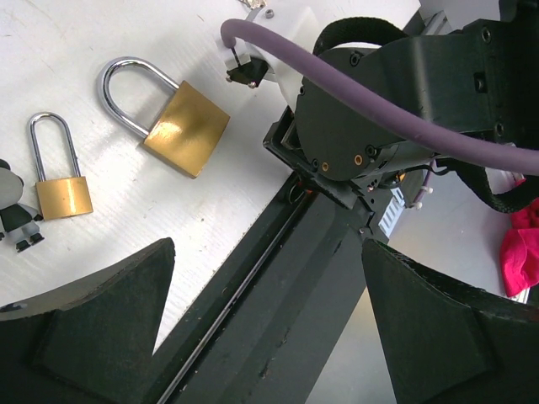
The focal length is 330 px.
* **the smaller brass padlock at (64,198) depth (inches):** 8.5
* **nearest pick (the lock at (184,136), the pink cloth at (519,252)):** lock
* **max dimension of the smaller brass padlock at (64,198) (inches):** 2.9
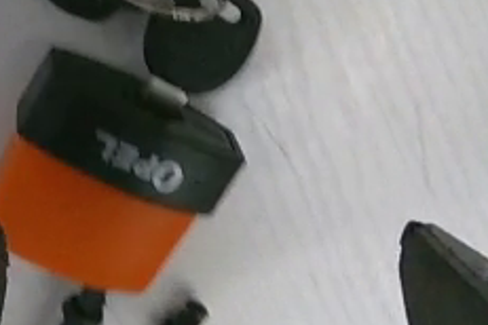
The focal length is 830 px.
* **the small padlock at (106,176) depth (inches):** 6.5
